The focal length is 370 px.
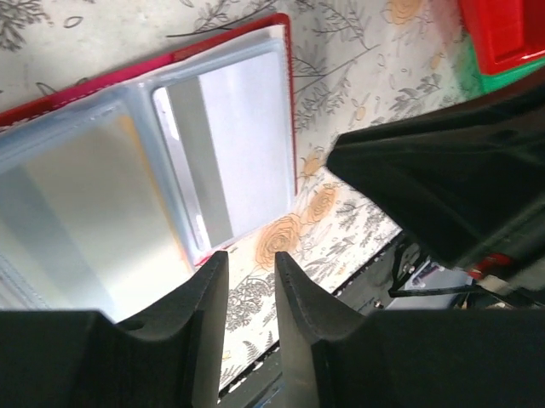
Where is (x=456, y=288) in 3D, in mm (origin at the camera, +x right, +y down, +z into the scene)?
(235, 108, 473)

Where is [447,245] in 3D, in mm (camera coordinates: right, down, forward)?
(80, 19, 171)

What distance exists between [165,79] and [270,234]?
12.3cm

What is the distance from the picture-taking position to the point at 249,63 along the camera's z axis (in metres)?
0.148

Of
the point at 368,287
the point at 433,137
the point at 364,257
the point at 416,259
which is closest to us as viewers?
the point at 433,137

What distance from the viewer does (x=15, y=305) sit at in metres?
0.120

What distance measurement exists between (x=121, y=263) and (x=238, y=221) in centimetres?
6.3

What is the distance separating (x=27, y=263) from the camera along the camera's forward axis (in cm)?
11.5

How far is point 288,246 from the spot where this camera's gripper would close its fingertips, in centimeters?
10.2

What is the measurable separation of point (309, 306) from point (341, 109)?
0.162 meters

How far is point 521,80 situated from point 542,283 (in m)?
0.084

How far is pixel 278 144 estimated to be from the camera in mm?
179

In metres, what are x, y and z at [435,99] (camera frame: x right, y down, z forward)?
(0.134, -0.087, 0.307)

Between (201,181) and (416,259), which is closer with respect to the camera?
(201,181)

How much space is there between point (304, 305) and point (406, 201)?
0.109m

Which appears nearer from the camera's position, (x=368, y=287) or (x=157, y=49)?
(x=157, y=49)

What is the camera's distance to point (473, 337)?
33mm

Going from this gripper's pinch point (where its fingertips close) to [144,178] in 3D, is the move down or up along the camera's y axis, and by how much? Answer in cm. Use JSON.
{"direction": "up", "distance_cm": 3.0}

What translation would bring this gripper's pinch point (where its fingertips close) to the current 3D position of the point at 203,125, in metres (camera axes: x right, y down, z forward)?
(-0.019, -0.052, -0.003)

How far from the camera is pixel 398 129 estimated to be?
0.174 metres

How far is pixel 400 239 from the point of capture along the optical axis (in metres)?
0.397

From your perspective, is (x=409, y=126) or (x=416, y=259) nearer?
(x=409, y=126)

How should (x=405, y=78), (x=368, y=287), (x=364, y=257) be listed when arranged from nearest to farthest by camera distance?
(x=405, y=78) < (x=364, y=257) < (x=368, y=287)

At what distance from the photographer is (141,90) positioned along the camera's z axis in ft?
0.407

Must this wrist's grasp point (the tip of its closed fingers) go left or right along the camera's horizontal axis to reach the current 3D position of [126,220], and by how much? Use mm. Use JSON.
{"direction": "left", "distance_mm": 47}

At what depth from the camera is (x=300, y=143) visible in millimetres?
210
